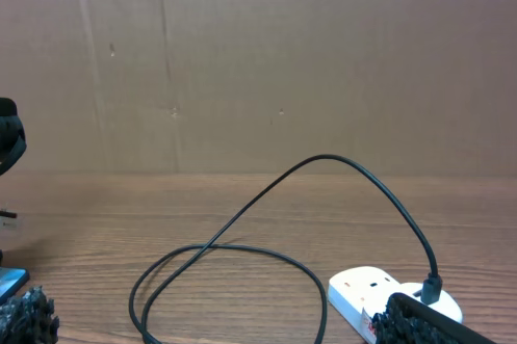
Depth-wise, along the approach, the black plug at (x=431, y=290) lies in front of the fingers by 0.13 meters.
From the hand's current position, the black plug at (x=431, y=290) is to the right.
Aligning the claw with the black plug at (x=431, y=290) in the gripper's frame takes 0.16 meters to the right and 0.10 meters down.
